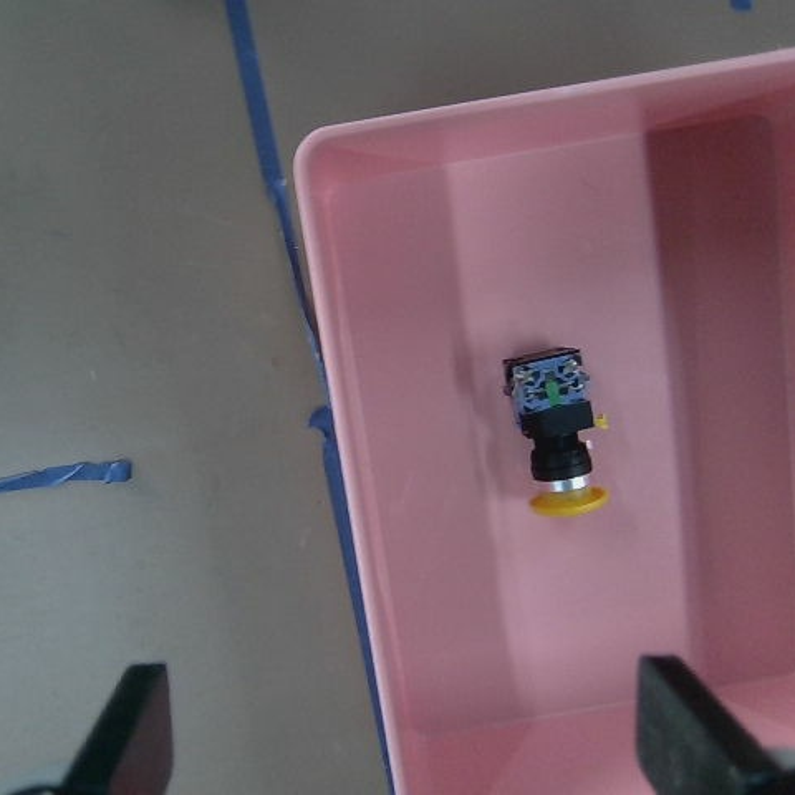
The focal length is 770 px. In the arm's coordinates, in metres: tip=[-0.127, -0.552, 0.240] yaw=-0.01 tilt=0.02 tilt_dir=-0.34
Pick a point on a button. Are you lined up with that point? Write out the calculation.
Button: pixel (558, 436)
Going straight down, the gripper lands at: (359, 463)
Offset right in the picture ≈ 0.094 m
Offset up in the picture ≈ 0.016 m
Picture right, in the arm's axes = (cos(yaw), sin(yaw)) = (cos(-0.01), sin(-0.01)) = (1.000, -0.010)
Picture up, in the arm's axes = (-sin(yaw), cos(yaw)) = (0.010, 1.000)
Move = offset right × picture right + offset up × picture up = 0.094 × (1.000, -0.010) + 0.016 × (0.010, 1.000) = (0.094, 0.015) m
Goal = tip + move = (-0.127, -0.552) + (0.094, 0.015) = (-0.033, -0.537) m
Distance to move = √(0.094² + 0.015²) = 0.095 m
Lined up (within 0.02 m)? 0.095 ≥ 0.02, so no
